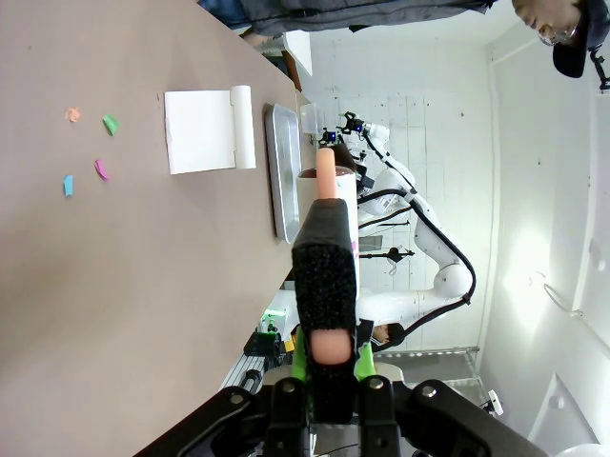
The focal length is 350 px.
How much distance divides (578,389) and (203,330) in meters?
2.825

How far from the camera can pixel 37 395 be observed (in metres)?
0.181

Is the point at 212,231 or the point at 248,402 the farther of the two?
the point at 212,231

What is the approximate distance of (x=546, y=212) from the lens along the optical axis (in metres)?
2.509

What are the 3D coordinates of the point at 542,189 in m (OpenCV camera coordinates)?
(2.106, -0.386, 2.543)

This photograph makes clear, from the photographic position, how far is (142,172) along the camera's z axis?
0.339 metres

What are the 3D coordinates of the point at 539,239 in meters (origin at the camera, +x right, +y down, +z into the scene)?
(2.136, 0.054, 2.642)

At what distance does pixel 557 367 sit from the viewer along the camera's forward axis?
219.0 centimetres

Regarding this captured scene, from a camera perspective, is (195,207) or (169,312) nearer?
(169,312)

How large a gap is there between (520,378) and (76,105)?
385.0 cm

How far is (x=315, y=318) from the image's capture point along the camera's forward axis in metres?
0.099

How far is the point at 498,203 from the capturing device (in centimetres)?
353.8

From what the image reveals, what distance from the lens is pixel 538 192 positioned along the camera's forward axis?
2606 millimetres

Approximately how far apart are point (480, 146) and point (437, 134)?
1.757 ft

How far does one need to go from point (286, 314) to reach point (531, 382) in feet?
9.488

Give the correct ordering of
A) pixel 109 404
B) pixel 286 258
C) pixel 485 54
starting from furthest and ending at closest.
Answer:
1. pixel 485 54
2. pixel 286 258
3. pixel 109 404

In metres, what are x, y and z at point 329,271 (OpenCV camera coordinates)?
(0.007, 0.011, 0.095)

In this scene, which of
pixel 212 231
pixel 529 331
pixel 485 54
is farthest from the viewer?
pixel 485 54

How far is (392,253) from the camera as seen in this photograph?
2627mm

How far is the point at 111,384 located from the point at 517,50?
3670mm

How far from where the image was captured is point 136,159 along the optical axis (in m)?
0.329

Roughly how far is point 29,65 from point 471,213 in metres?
4.122

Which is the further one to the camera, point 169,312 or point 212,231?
point 212,231
